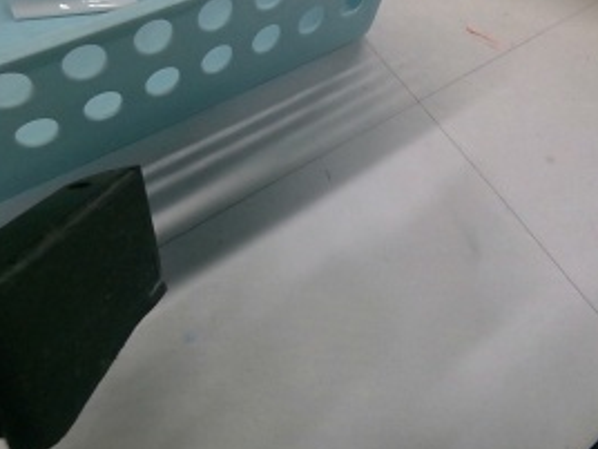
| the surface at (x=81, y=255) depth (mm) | 69 |
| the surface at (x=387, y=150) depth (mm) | 149 |
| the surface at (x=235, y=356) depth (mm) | 121 |
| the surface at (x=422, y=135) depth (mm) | 152 |
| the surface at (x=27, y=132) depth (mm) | 113 |
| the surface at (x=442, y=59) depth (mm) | 165 |
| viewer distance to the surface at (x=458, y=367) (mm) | 124 |
